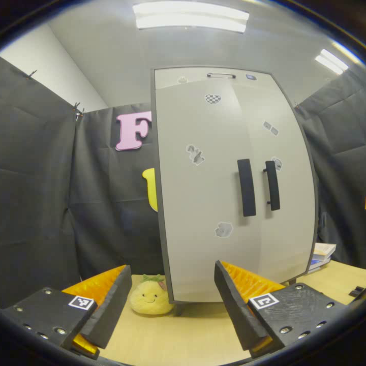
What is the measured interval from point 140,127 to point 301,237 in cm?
132.5

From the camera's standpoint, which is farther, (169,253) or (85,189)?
(85,189)

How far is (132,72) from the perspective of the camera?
81.90 inches

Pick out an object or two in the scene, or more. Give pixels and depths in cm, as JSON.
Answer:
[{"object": "plush toy", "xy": [151, 297], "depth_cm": 52.5}]

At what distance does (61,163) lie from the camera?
0.906 metres

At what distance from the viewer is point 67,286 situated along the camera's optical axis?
615 mm

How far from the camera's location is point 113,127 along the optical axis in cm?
121.1

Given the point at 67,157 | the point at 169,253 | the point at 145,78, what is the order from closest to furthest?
the point at 169,253 → the point at 67,157 → the point at 145,78

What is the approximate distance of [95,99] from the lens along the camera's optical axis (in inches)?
92.69

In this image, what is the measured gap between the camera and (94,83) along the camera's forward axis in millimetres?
2129

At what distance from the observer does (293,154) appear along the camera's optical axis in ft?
1.548

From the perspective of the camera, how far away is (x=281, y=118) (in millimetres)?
491

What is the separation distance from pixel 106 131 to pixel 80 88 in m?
1.690

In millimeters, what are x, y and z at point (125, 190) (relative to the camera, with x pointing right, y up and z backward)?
(-405, -59, -1103)

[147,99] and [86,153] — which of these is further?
[147,99]

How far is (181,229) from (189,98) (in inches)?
20.03

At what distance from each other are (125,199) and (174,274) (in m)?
0.776

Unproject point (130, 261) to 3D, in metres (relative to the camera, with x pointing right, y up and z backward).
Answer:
(-0.362, -0.630, -0.979)
